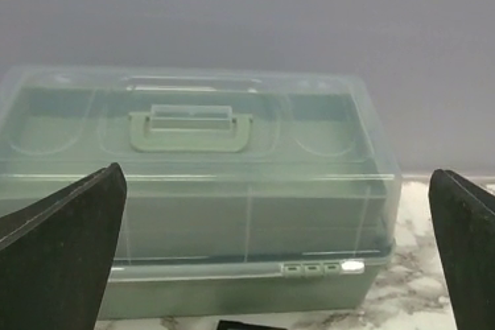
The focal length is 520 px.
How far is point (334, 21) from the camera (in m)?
0.652
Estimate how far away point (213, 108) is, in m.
0.528
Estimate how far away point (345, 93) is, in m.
0.597
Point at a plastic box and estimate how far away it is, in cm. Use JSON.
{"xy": [177, 188], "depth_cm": 45.4}
